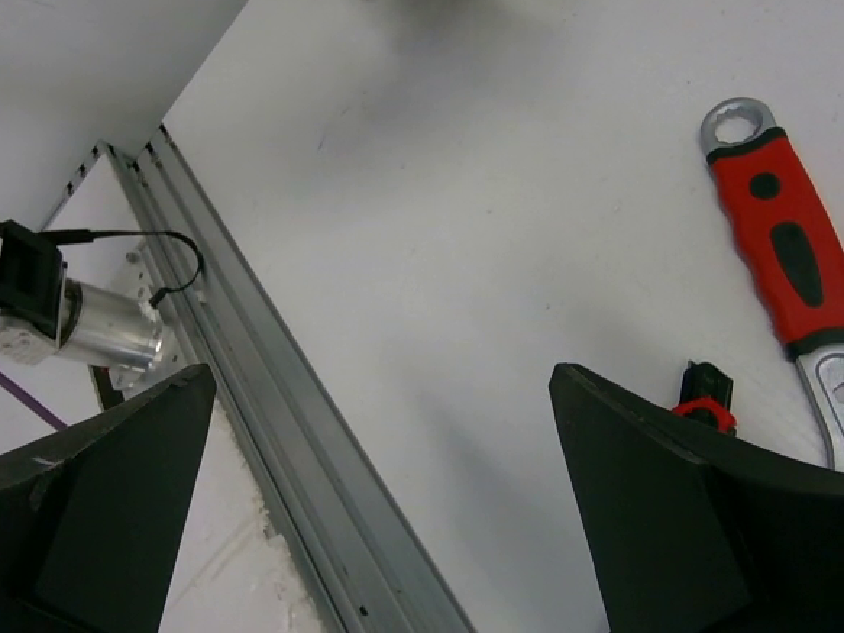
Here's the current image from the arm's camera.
In the gripper's forward direction, the gap from the tips to the red-handled adjustable wrench located at (791, 249) measures 9.3 centimeters.
The lateral move that lines the hand up with the red-handled adjustable wrench located at (791, 249) is 17.8 centimeters to the right.
